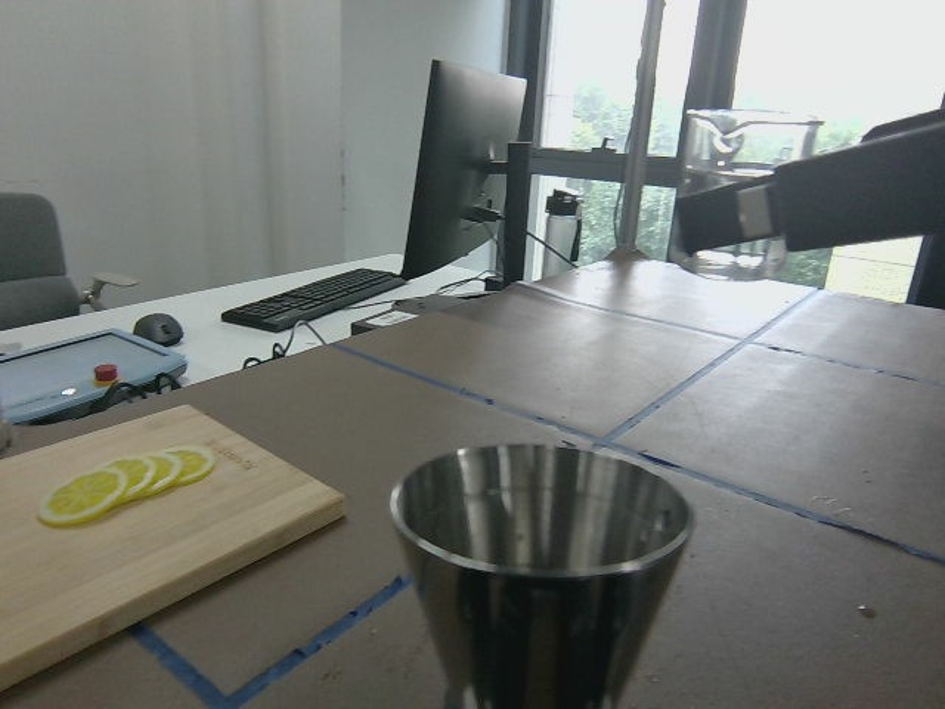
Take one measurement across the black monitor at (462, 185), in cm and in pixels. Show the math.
Physical size ≈ 31.7 cm
Opposite edges: (451, 262), (479, 69)
Apparent size = √((479 - 451)² + (262 - 69)²) = 195 px
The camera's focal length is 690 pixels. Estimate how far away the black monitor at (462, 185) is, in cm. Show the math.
Depth = focal length × physical size / apparent size = 690 × 31.7 / 195 = 112.2 cm
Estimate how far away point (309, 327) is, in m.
1.259
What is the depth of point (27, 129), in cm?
221.9
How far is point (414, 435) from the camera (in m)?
0.651
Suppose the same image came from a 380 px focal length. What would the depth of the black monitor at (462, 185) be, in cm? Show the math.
Depth = focal length × physical size / apparent size = 380 × 31.7 / 195 = 61.8 cm
